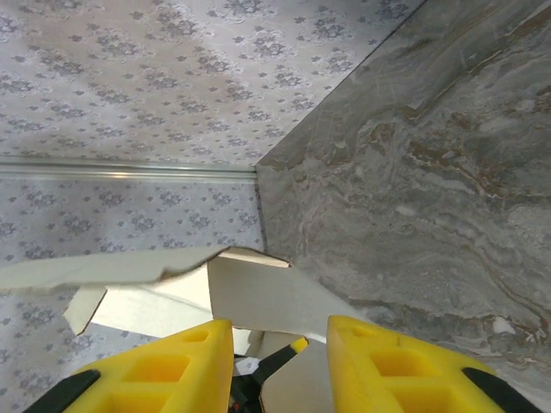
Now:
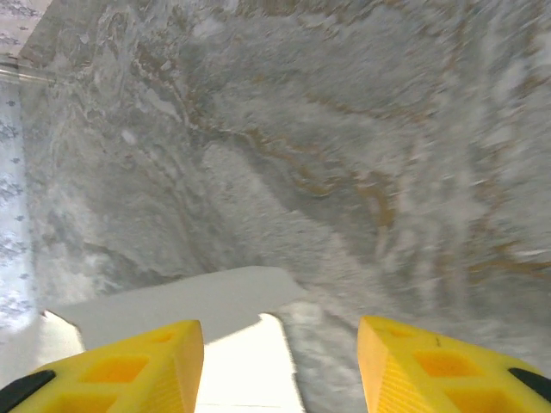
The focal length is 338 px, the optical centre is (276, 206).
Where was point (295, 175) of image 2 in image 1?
out of view
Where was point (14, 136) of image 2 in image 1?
[254, 222]
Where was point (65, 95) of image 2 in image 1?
[317, 186]
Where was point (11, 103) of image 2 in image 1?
[251, 198]
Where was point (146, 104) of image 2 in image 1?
[426, 184]
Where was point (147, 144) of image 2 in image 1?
[431, 213]
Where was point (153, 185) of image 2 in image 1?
[443, 245]
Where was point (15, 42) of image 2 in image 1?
[260, 155]
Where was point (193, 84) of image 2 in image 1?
[486, 165]
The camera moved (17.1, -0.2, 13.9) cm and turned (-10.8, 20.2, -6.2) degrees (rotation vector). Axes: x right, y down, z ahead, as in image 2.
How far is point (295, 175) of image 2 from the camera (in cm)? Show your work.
Match in image 1: out of view, so can't triangulate
Estimated depth ≈ 21.4 cm
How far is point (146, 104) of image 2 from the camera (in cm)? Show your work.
Match in image 1: (426, 184)
Lens distortion: small
With the camera's turn undone = (426, 184) rotated by (10.8, -20.2, 6.2) degrees = (305, 132)
Parallax in x = 305 - 146 = 159 px
Pixels from centre = 305 - 276 = 29 px
Depth = (focal length · move right - pixels from centre · move ahead) / parallax = (338 · 17.1 - 29 · 13.9) / 159 = (5779.8 - 403.1) / 159 = 5376.7 / 159 = 33.8 cm
